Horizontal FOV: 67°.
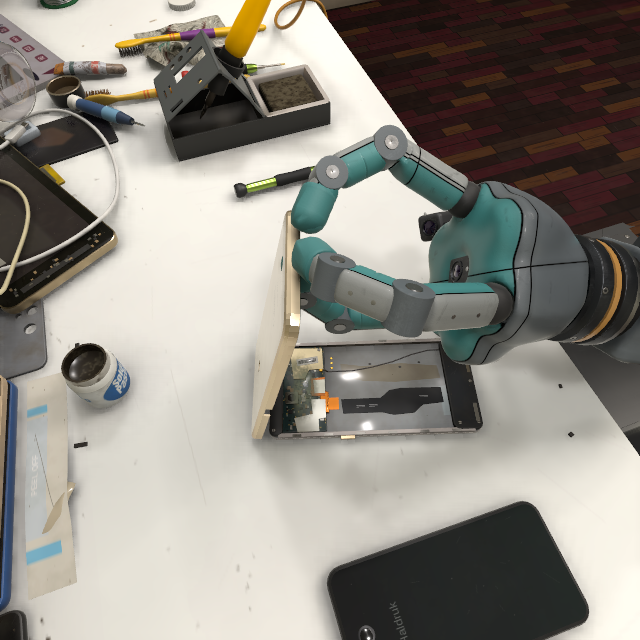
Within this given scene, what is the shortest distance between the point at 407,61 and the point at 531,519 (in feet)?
6.57

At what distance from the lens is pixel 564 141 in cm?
163.7

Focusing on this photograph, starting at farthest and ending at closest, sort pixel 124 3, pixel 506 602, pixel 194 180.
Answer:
pixel 124 3
pixel 194 180
pixel 506 602

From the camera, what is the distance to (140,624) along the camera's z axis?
0.910ft

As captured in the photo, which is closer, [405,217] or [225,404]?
[225,404]

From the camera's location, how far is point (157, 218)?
449 millimetres

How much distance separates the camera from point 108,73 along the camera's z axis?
57.1 cm

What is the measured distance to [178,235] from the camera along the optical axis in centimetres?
43.8

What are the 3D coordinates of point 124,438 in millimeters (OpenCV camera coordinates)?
(-137, 83, 337)

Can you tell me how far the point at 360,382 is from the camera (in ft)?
1.16

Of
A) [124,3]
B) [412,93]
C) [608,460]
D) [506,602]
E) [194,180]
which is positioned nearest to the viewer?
[506,602]

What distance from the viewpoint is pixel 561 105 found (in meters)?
1.74

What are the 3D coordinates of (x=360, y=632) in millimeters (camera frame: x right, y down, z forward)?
(22, 173, 265)

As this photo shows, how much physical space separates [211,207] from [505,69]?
1.86m

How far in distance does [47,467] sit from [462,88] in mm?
1918

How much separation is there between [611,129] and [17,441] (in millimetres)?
1956

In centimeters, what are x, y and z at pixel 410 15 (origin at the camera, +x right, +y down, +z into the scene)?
(39.7, -133.7, 210.6)

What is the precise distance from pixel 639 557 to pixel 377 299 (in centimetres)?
25.1

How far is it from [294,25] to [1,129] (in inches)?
14.84

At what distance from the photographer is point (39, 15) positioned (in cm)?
65.8

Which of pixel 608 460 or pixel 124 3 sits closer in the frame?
pixel 608 460

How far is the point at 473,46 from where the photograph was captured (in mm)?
1964

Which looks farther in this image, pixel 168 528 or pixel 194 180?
pixel 194 180
